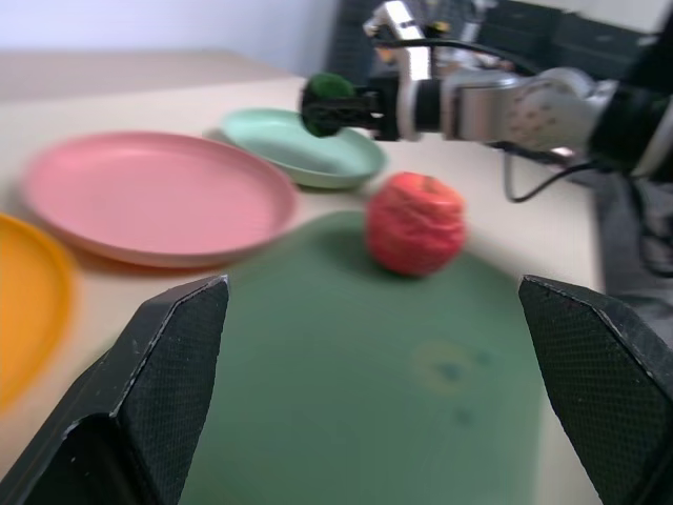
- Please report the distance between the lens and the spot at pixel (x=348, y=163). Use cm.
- About 48.5 centimetres
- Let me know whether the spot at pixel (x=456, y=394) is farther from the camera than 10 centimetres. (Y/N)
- Y
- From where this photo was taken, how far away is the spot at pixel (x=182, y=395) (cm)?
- About 7.2 centimetres
